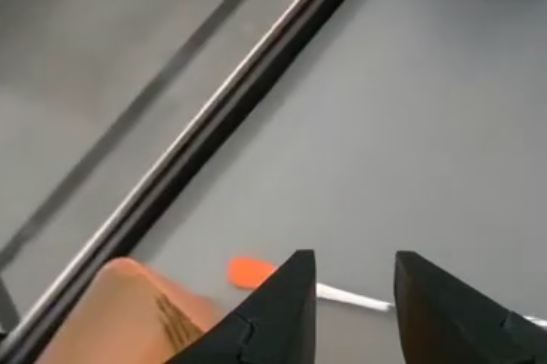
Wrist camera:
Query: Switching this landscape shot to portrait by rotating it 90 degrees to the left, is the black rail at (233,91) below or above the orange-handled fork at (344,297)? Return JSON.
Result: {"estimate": "below"}
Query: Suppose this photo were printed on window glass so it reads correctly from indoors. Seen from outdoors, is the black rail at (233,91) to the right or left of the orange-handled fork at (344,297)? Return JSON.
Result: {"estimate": "right"}
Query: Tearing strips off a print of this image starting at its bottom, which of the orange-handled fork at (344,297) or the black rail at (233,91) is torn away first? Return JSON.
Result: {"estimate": "the orange-handled fork"}
